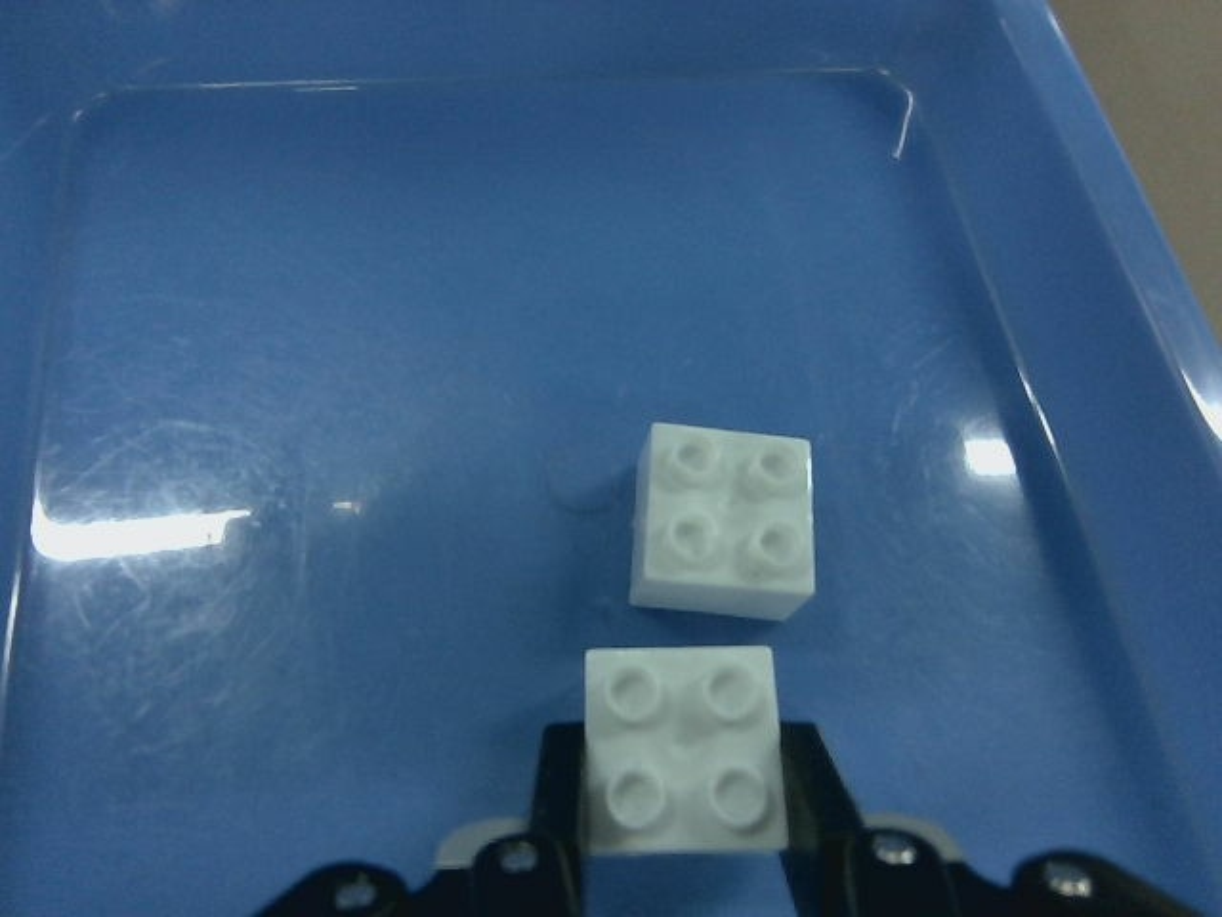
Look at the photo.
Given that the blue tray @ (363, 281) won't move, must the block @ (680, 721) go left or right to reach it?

left

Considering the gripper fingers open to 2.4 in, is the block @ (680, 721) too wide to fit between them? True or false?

False.

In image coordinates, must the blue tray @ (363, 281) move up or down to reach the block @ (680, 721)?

down

